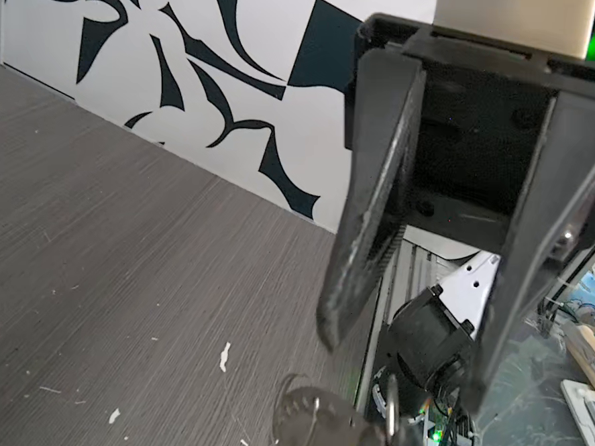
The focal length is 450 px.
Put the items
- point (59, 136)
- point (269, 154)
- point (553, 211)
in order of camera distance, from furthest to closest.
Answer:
point (269, 154)
point (59, 136)
point (553, 211)

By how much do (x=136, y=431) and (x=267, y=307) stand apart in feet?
0.630

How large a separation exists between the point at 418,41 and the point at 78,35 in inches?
30.93

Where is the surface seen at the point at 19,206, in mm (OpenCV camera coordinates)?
(-306, -20, 586)

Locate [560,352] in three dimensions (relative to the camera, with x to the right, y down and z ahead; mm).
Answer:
(435, 201, 681)

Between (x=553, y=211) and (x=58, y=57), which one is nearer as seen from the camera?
(x=553, y=211)

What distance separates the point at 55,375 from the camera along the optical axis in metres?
0.453

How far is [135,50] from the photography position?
2.534ft

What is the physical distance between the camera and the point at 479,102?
132 mm

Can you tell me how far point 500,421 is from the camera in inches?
21.52

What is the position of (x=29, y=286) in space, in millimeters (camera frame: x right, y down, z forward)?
(-256, 57, 513)

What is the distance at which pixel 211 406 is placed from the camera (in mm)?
469

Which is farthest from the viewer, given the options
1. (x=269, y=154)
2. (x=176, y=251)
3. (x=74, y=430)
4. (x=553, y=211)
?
(x=269, y=154)

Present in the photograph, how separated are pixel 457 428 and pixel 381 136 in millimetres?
508

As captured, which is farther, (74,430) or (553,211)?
(74,430)

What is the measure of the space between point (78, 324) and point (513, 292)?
0.480 meters

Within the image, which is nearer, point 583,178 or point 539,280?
point 583,178

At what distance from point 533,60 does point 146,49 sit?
2.413 ft

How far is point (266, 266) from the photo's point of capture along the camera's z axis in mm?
635

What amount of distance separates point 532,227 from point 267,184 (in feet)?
2.376

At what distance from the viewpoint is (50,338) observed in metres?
0.478

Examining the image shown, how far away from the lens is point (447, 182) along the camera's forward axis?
0.528 ft

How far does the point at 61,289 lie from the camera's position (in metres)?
0.519
